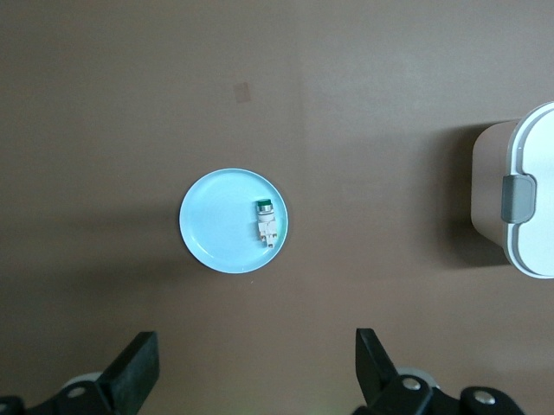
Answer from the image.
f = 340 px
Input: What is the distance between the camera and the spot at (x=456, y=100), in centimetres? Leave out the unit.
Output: 55.6
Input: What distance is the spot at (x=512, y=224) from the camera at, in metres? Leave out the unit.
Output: 0.449
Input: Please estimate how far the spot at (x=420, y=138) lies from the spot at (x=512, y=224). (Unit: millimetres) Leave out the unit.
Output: 199
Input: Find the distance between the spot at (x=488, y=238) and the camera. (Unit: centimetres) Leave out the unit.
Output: 55.1
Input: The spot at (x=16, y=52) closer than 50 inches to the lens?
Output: yes
